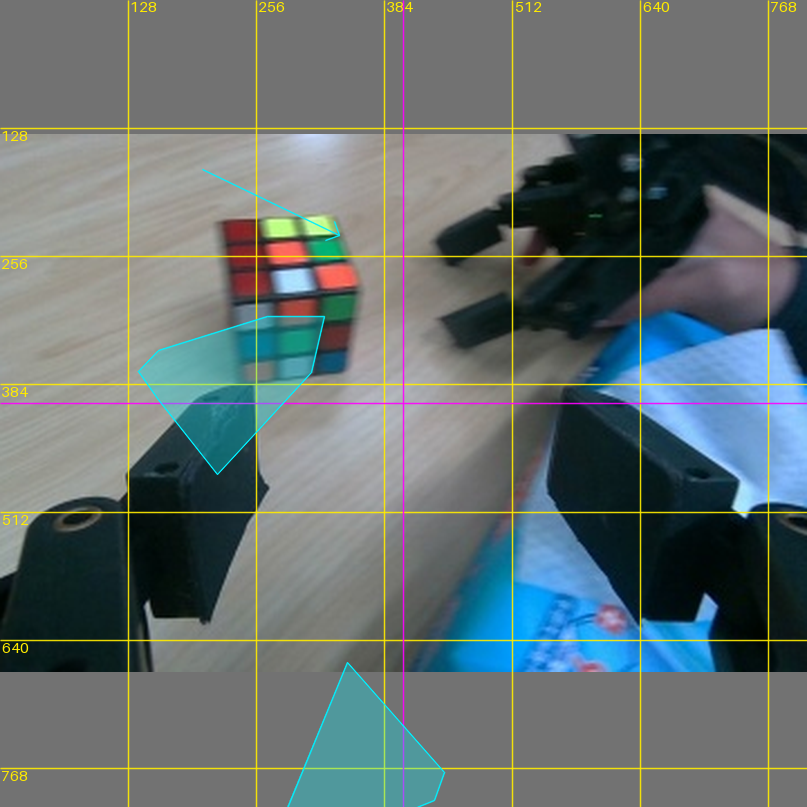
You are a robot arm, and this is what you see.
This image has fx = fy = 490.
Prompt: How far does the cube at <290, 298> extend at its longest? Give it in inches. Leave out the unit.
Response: 3.0

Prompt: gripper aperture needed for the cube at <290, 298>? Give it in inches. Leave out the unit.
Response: 2.1

